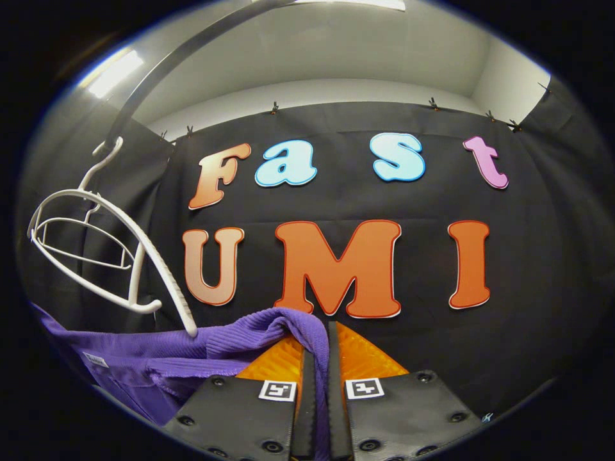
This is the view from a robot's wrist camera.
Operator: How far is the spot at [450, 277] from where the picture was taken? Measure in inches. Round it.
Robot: 20 inches
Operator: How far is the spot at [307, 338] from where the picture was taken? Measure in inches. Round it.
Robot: 4 inches
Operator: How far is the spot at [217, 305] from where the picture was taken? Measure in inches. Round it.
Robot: 26 inches
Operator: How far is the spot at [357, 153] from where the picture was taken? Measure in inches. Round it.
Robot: 27 inches
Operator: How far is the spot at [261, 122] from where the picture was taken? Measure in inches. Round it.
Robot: 35 inches
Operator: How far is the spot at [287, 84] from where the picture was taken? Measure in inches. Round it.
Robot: 61 inches
